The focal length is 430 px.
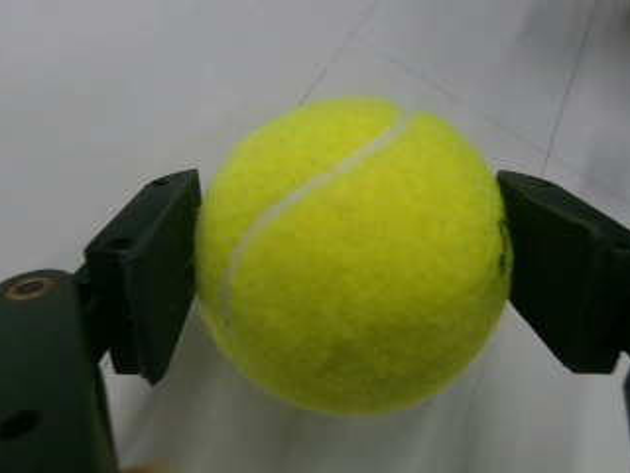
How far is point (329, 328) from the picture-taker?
0.067 metres

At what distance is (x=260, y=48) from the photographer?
6.09 inches

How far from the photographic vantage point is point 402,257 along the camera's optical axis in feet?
0.222

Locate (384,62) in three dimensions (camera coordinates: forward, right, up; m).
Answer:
(0.168, 0.028, 0.069)

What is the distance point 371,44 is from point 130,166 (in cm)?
10.5

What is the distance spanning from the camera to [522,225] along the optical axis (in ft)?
0.312

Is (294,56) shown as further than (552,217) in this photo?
Yes

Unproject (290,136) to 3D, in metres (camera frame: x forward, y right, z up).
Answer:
(0.080, -0.005, 0.019)

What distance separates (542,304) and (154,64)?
0.440 feet

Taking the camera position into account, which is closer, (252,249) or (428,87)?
(252,249)

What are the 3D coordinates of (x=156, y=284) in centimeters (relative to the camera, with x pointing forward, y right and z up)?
(8.0, -3.0, -0.9)

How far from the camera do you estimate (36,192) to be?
0.115m

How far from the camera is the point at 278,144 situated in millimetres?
80

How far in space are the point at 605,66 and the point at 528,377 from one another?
0.165 metres

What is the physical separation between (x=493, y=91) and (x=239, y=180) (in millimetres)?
142

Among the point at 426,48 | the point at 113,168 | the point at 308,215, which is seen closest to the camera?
the point at 308,215

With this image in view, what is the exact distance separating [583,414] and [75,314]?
141mm

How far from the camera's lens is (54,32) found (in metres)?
0.136

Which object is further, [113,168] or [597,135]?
[597,135]

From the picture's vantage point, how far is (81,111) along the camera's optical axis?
0.127 meters

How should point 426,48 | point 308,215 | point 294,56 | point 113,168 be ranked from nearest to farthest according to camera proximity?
point 308,215
point 113,168
point 294,56
point 426,48

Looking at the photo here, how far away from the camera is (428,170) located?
0.245 ft
